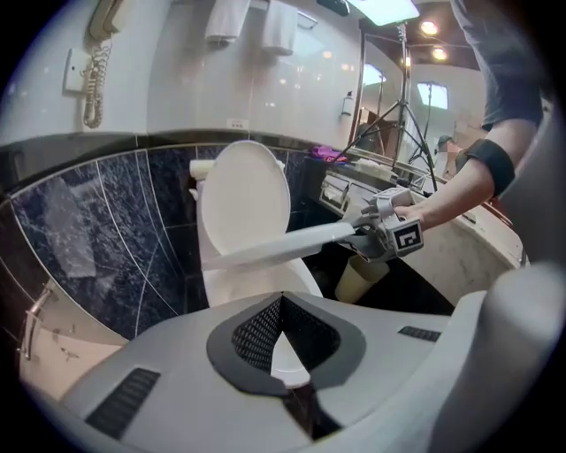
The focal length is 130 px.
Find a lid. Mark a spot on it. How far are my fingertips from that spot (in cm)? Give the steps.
Where the fingertips would meet: at (289, 286), depth ≈ 11.0 cm
Lid: at (246, 200), depth ≈ 49.8 cm
Forward = object depth - fingertip depth = 49.8 - 11.0 = 38.8 cm
Right of the fingertips ≈ -13.9 cm
Down from the fingertips ≈ -14.7 cm
Distance = √(forward² + right² + down²) = √(38.8² + (-13.9)² + (-14.7)²) = 43.8 cm
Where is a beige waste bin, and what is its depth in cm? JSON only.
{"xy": [360, 276], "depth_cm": 63.3}
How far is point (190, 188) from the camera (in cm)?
56.7
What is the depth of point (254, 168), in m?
0.47
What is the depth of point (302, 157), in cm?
74.4
